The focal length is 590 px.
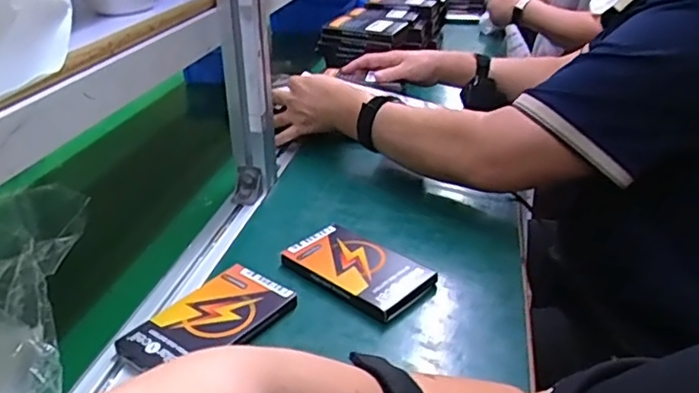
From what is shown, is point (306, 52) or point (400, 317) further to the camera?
point (306, 52)

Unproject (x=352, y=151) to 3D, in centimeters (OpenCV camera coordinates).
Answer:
(0.4, -6.1, 79.6)

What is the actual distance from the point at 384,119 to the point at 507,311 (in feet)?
0.91

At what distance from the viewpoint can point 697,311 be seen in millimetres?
702

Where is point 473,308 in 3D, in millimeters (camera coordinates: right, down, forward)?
(111, 100, 524)

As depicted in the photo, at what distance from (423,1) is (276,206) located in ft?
1.95

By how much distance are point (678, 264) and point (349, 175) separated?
0.40 m

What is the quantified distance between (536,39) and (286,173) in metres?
0.82

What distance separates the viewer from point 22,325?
0.49 meters

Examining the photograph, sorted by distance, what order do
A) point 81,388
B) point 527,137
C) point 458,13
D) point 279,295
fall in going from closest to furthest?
point 81,388, point 279,295, point 527,137, point 458,13

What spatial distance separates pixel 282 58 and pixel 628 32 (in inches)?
38.60

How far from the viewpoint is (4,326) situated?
480 mm

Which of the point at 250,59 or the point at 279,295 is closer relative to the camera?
the point at 279,295

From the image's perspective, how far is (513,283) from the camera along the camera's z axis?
54.9cm

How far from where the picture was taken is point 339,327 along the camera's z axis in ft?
1.66

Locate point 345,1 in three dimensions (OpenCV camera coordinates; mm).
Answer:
(-10, -451, 1356)

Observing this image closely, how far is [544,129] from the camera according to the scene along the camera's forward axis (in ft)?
1.92

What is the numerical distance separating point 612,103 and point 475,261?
198mm

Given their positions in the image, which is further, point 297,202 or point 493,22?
point 493,22

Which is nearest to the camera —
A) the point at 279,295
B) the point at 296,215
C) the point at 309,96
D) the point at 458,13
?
the point at 279,295

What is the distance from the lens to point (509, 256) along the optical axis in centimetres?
59.3

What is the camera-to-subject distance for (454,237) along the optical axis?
62.3 cm

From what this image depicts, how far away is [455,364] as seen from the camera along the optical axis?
0.47 m
